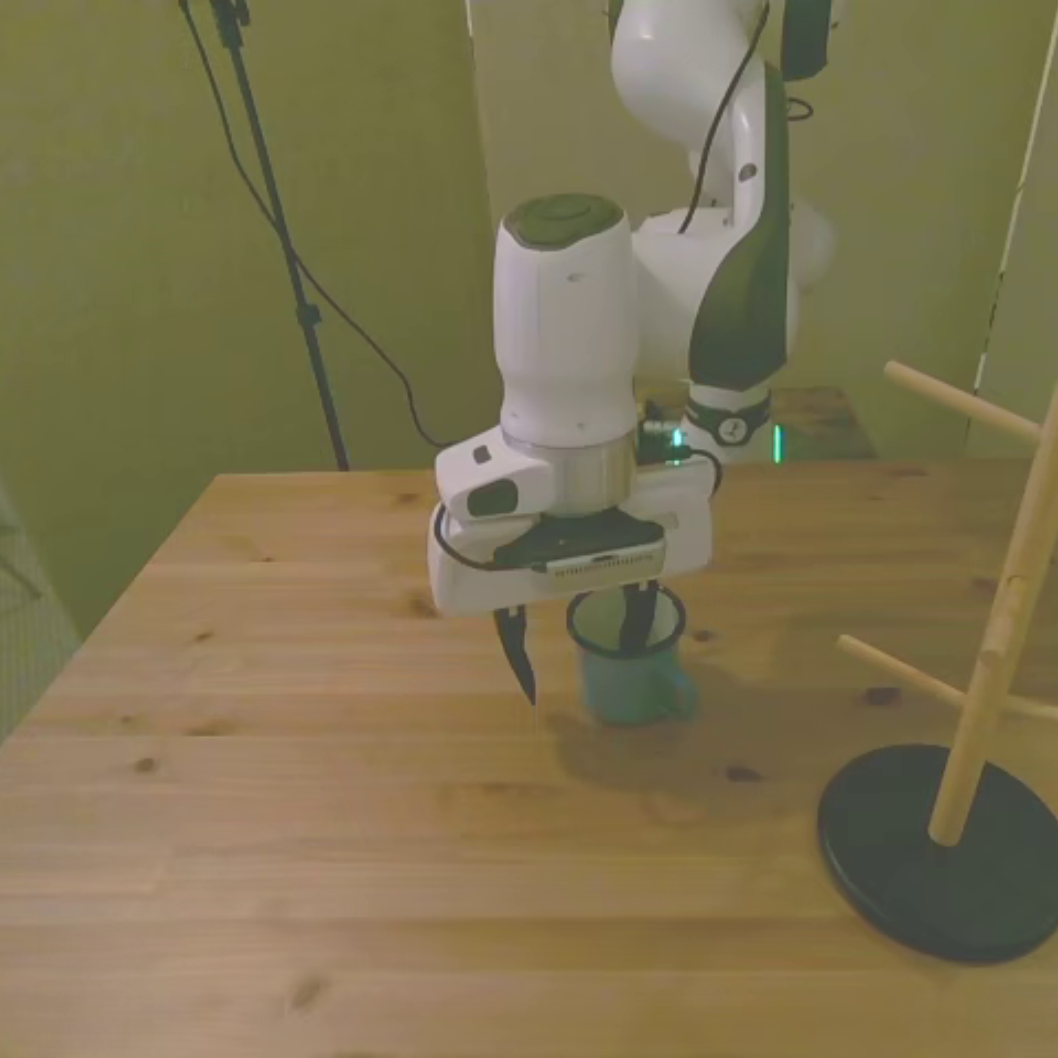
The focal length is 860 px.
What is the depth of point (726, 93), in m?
0.604
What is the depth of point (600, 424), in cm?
51.5
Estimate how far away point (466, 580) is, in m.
0.568
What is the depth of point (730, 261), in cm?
53.1
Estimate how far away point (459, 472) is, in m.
0.537
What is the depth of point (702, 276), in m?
0.533
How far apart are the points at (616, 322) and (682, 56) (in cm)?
25.7
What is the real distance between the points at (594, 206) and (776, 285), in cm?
12.4
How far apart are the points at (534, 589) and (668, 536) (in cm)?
10.0
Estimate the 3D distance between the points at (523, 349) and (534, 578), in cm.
16.4
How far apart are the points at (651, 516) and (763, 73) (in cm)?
32.2
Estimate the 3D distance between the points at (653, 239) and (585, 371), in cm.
12.4
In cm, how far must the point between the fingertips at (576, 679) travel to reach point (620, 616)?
6.3
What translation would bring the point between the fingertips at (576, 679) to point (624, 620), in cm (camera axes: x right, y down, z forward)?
3.6, -4.8, -2.7
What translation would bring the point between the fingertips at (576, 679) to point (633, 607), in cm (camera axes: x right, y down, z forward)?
4.3, -5.9, -3.2
